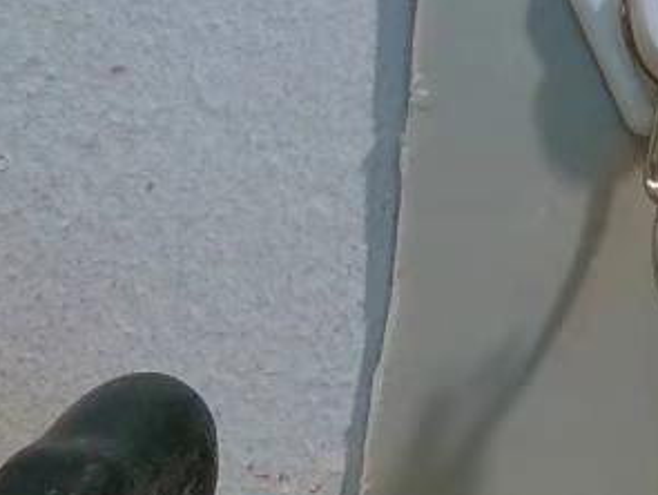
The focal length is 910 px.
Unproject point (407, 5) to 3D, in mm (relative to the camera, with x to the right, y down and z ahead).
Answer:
(14, -40, 161)

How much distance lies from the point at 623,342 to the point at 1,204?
12.1cm

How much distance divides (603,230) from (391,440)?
5.9cm

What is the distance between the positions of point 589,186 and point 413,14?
48 millimetres

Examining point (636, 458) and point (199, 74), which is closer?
point (199, 74)

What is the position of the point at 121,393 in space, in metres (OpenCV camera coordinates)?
(-0.021, 0.015, 0.097)

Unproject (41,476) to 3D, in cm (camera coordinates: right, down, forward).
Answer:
(-2.2, 1.8, 7.4)

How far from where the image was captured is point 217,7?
0.151 metres

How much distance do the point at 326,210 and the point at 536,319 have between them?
48 millimetres

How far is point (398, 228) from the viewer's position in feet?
0.550

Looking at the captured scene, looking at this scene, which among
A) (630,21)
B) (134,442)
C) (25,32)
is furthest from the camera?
(630,21)

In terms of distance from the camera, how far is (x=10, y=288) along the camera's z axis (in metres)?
0.148

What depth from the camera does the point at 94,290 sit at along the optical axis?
15.3 cm

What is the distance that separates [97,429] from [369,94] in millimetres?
93

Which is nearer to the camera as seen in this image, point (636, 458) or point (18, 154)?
point (18, 154)

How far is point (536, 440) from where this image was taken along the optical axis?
18.5 cm

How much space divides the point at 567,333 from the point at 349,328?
0.046 meters

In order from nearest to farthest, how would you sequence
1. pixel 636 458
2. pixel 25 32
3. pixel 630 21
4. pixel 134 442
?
pixel 134 442, pixel 25 32, pixel 630 21, pixel 636 458

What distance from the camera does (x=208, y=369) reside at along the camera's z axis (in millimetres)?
162

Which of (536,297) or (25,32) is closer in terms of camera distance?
(25,32)

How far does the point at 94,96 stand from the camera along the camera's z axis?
14.7 cm

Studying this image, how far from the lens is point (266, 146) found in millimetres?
158

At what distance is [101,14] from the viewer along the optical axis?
0.145 metres
